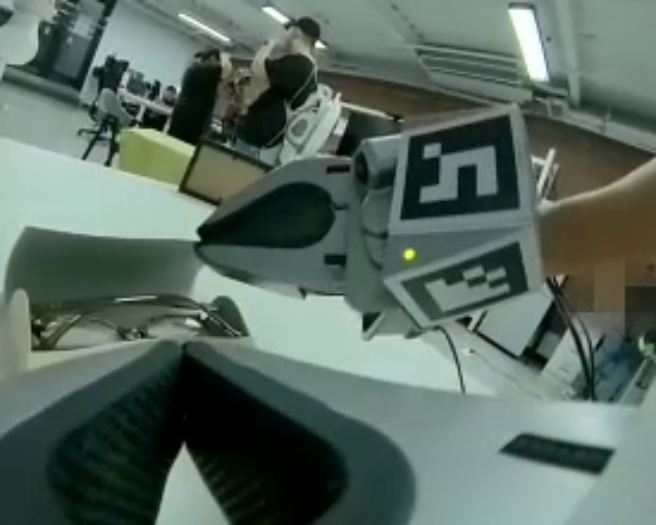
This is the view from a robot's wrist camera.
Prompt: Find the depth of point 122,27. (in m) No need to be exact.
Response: About 3.15 m

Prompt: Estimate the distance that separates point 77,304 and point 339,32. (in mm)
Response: About 5518 mm

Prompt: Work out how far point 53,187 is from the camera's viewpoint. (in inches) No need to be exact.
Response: About 13 in

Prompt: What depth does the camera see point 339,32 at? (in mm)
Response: About 4626 mm

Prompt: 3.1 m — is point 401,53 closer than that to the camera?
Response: No

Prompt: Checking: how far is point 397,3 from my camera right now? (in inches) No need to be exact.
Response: About 135 in

